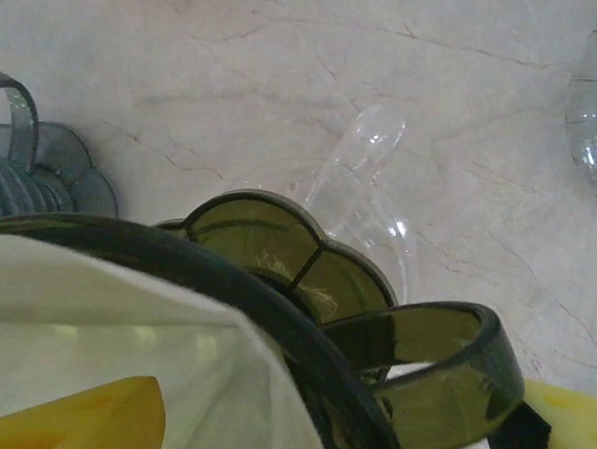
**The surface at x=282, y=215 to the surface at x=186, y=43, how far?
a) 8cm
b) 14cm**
b) 14cm

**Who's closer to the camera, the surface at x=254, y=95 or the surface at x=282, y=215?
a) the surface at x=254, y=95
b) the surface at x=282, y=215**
b) the surface at x=282, y=215

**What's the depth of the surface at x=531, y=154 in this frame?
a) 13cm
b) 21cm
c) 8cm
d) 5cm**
b) 21cm

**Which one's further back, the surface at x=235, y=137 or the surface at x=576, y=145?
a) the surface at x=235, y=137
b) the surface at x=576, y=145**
a) the surface at x=235, y=137

